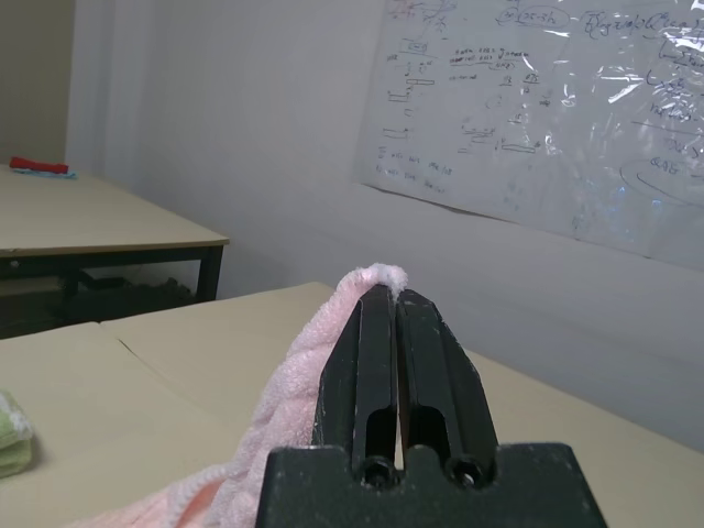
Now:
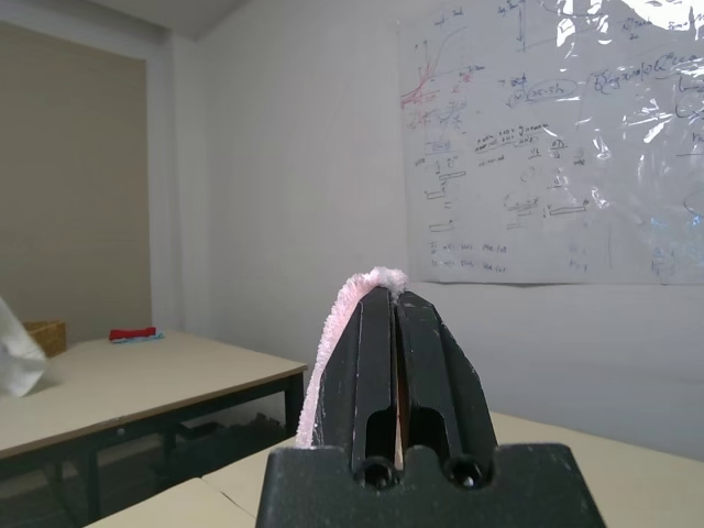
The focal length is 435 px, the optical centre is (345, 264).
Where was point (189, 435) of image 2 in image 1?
[93, 285]
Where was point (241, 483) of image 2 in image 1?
[141, 335]
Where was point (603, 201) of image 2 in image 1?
[552, 148]
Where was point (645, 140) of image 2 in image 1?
[609, 99]
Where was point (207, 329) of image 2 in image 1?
[128, 182]
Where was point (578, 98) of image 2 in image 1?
[566, 34]
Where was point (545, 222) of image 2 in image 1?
[494, 155]
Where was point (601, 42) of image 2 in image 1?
out of view
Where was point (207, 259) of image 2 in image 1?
[139, 105]
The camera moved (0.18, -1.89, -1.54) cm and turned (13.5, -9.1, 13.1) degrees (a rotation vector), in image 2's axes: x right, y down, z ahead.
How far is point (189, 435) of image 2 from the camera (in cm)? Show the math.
Same point in image 1: (93, 285)
Lens distortion: small
Corrected for the turn = (93, 285) rotated by (-13.5, 9.1, -13.1) degrees = (190, 433)
Shift in y = 433 - 435 = -2 px, too small to triangulate
Estimated depth: about 219.7 cm
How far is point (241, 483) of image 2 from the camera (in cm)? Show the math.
Same point in image 1: (141, 335)
Lens distortion: small
Corrected for the turn = (141, 335) rotated by (-13.5, 9.1, -13.1) degrees = (240, 477)
Shift in y = 477 - 483 = -6 px, too small to triangulate
Estimated depth: about 74.6 cm
